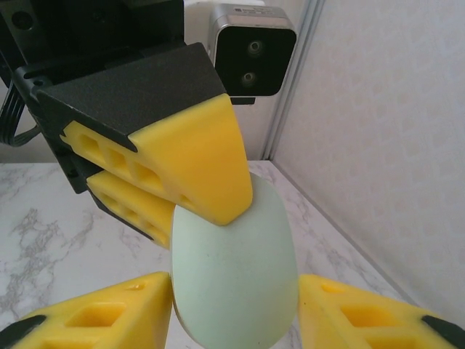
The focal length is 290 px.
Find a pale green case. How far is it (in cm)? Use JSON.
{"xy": [235, 270], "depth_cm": 8.4}
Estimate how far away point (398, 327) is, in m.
0.060
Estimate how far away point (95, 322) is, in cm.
7.1
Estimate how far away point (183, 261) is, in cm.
8.4
